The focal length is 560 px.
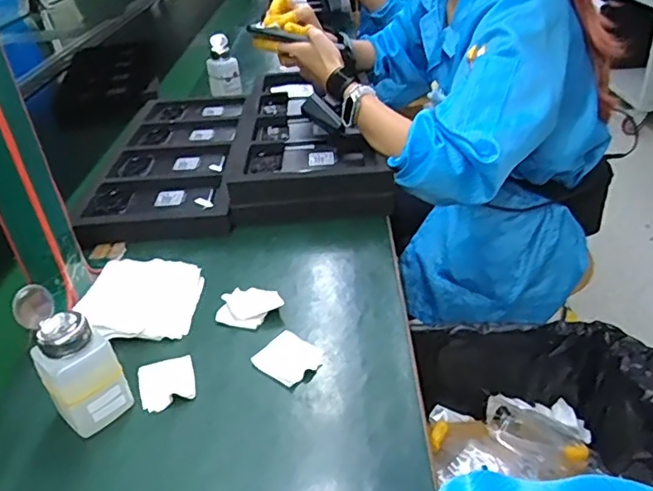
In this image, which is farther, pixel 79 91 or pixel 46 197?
pixel 79 91

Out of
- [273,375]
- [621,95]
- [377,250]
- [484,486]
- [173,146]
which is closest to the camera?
[484,486]

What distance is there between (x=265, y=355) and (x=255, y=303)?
0.074 meters

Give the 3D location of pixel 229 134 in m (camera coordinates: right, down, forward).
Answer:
(-0.164, -0.186, 0.941)

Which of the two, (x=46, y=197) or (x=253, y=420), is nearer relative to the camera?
(x=253, y=420)

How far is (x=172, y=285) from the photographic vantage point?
2.026 feet

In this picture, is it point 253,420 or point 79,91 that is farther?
point 79,91

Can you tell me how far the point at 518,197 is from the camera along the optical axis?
2.930 ft

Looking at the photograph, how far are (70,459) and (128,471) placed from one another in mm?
52

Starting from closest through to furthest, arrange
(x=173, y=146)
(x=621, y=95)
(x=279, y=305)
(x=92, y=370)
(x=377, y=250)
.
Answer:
(x=92, y=370) < (x=279, y=305) < (x=377, y=250) < (x=173, y=146) < (x=621, y=95)

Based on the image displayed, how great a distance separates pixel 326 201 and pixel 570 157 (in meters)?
0.392

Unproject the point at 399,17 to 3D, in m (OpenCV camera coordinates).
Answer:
(0.132, -0.416, 1.017)

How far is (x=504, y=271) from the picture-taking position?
0.907 metres

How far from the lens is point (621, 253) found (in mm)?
1632

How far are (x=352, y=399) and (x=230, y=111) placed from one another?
2.369ft

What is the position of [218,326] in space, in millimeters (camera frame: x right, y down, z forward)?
(-112, 84, 578)

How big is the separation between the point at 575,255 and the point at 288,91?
581 millimetres

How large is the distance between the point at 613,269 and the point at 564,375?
3.059 feet

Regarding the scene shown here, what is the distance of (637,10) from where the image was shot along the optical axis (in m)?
2.016

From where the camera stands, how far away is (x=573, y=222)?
0.928 meters

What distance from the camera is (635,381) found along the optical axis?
2.150 ft

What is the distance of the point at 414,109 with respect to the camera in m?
1.086

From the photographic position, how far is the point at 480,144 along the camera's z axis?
664mm
